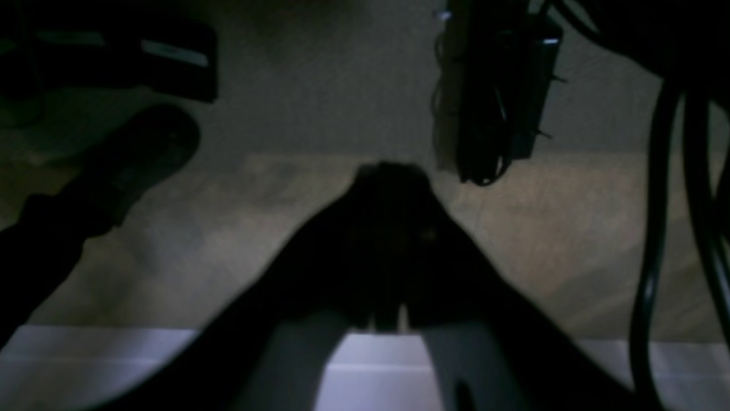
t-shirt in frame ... no
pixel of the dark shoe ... (141, 146)
